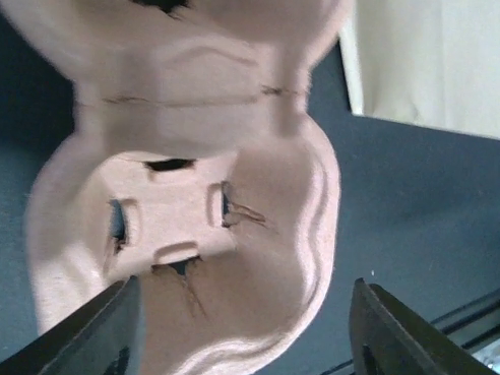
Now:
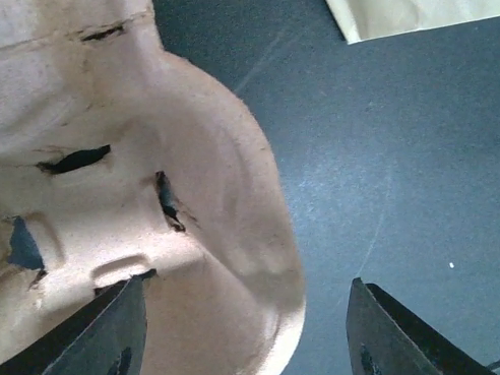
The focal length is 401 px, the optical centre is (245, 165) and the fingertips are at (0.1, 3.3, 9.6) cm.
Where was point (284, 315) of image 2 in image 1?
[319, 288]
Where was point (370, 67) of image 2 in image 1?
[359, 132]
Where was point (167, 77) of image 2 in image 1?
[306, 130]
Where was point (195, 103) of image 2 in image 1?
[314, 147]
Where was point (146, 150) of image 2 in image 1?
[224, 165]
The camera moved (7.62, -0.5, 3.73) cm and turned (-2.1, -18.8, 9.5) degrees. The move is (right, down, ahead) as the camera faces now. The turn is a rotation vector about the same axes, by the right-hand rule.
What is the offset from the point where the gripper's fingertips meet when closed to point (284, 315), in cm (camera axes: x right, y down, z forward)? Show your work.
Same point in image 1: (319, 288)
Lens distortion: small
With the camera's turn undone = (319, 288) rotated by (2.1, 18.8, -9.5) degrees = (489, 260)
Shift in x = 489 - 284 = 205 px
Pixels from centre = 489 - 245 = 244 px
Depth = (focal length · move right - pixels from centre · move ahead) / shift = (401 · 7.62 - 244 · 3.73) / 205 = (3055.62 - 910.12) / 205 = 2145.5 / 205 = 10.5 cm
Right of the camera = (x - centre x) · depth / focal length = (284 - 245) · 10.5 / 401 = 1.0 cm
Down from the camera = (y - centre y) · depth / focal length = (315 - 165) · 10.5 / 401 = 3.9 cm
From the fingertips = (right, down, depth) - fingertips = (1.0, 3.9, 10.5) - (0.1, 3.3, 9.6) = (0.9, 0.6, 0.9) cm
Between the fingers? maybe
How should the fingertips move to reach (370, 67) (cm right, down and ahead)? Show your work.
Same point in image 1: (359, 132)
Lens distortion: small
With the camera's turn undone = (359, 132) rotated by (2.1, 18.8, -9.5) degrees = (512, 77)
Shift in x = 512 - 370 = 142 px
Pixels from centre = 512 - 245 = 267 px
Depth = (focal length · move right - pixels from centre · move ahead) / shift = (401 · 7.62 - 267 · 3.73) / 142 = (3055.62 - 995.91) / 142 = 2059.71 / 142 = 14.5 cm
Right of the camera = (x - centre x) · depth / focal length = (370 - 245) · 14.5 / 401 = 4.5 cm
Down from the camera = (y - centre y) · depth / focal length = (67 - 165) · 14.5 / 401 = -3.5 cm
From the fingertips = (right, down, depth) - fingertips = (4.5, -3.5, 14.5) - (0.1, 3.3, 9.6) = (4.4, -6.8, 4.9) cm
Between the fingers? no
